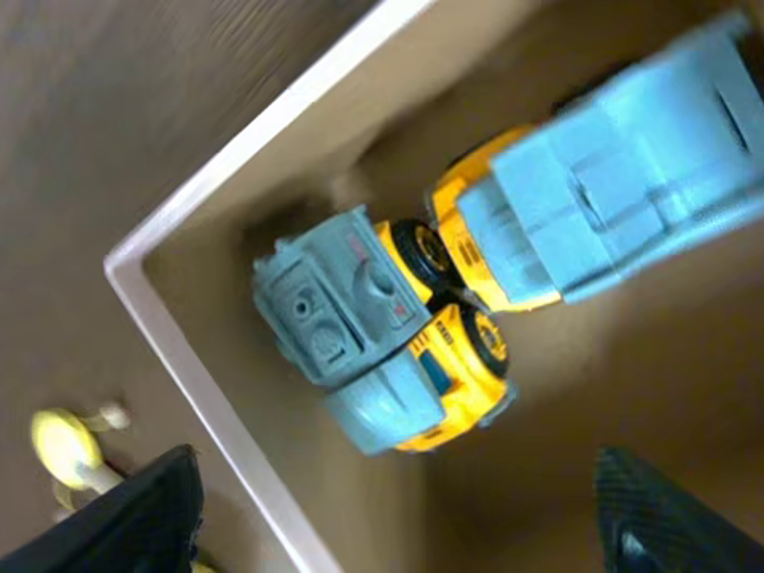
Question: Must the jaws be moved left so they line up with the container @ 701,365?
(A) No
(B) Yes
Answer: A

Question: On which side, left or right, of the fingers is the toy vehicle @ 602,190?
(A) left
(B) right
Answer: B

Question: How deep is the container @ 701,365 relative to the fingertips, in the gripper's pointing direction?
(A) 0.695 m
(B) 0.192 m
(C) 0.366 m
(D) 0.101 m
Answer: D

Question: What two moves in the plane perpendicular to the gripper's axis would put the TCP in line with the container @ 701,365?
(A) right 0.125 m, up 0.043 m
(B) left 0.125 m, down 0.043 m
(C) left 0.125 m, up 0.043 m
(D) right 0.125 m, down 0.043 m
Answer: D

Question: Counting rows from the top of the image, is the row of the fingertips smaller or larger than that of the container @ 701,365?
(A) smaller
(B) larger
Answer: B

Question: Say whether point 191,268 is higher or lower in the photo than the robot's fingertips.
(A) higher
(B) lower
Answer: A

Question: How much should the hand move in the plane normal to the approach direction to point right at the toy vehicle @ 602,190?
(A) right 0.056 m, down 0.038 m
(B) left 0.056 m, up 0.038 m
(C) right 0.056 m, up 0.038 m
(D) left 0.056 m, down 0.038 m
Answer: C

